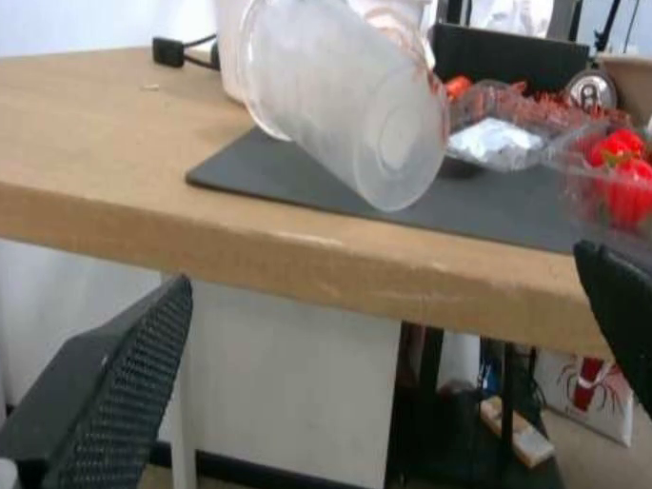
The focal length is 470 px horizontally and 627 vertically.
Seen from the camera, the point at <29, 217> lies at a depth of 22.2 centimeters.
Measured in 3D, the distance from the point at <289, 408> to the point at <530, 420> is 66.2 centimeters.
Of the point at <289, 408> and the point at <530, 420>, the more distant from the viewpoint is the point at <530, 420>.
When the point at <551, 397> and the point at <241, 162> are compared by camera distance, the farther is the point at <551, 397>.
By my estimate, the point at <332, 178> is 27.0 centimeters from the camera.
The camera is separated from the point at <615, 467> by 122.4 centimeters.
From the point at <29, 217> to the point at <332, 178> it is 15.3 centimeters.
